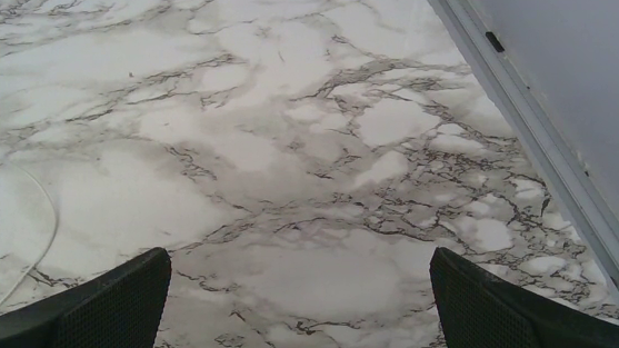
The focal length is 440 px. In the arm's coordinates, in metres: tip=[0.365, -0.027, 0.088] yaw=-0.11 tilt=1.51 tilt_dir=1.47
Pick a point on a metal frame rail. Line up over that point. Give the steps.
Metal frame rail: at (529, 128)
Going straight down, the gripper lands at: (296, 339)
Offset right in the picture ≈ 0.159 m
Offset up in the picture ≈ 0.150 m
Picture right, in the arm's axes = (cos(yaw), sin(yaw)) = (cos(-0.11), sin(-0.11)) = (0.994, -0.110)
Picture up, in the arm's axes = (-sin(yaw), cos(yaw)) = (0.110, 0.994)
Move = offset right * picture right + offset up * picture up = 0.159 * (0.994, -0.110) + 0.150 * (0.110, 0.994) = (0.175, 0.132) m
Target = tip + move = (0.365, -0.027) + (0.175, 0.132) = (0.540, 0.105) m
Distance to move = sqrt(0.175^2 + 0.132^2) = 0.219 m
Lined up before moving (within 0.02 m)? 0.219 >= 0.02, so no
